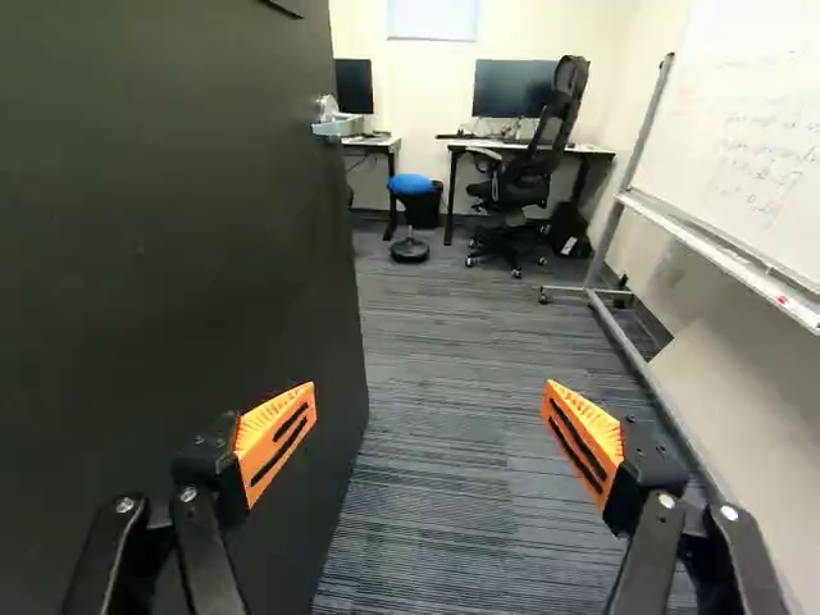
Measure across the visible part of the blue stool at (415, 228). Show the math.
Actual size ≈ 60.6 cm
Edge pixels: (415, 174), (415, 262)
Size in the image = 262 - 174 = 88 px
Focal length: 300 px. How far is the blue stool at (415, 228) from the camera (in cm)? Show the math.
Depth = focal length * actual size / size in the image = 300 * 60.6 / 88 = 206.6 cm
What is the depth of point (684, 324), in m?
1.449
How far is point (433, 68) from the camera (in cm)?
248.2
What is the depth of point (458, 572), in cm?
82.0
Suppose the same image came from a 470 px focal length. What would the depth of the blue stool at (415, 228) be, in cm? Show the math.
Depth = focal length * actual size / size in the image = 470 * 60.6 / 88 = 323.7 cm
